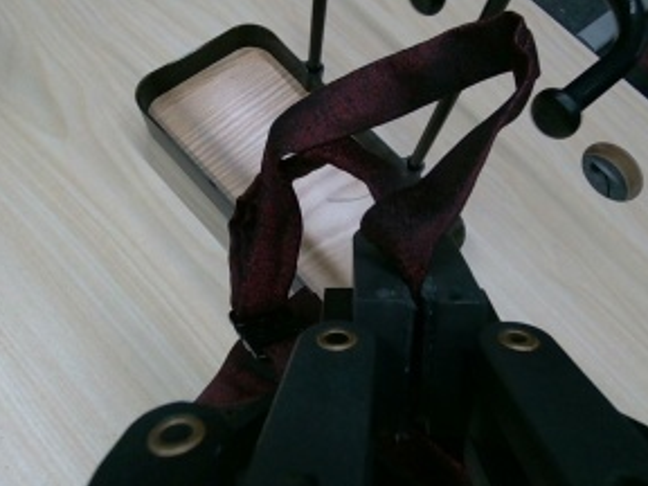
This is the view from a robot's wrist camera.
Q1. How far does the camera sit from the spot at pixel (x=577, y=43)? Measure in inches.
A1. 15.2 in

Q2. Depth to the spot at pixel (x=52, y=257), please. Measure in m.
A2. 0.283 m

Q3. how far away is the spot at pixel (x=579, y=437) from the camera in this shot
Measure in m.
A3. 0.052 m

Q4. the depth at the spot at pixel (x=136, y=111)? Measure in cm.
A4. 32.1 cm

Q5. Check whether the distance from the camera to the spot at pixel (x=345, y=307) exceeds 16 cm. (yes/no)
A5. no

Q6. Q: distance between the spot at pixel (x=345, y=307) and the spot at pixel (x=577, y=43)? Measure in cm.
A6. 39.9 cm

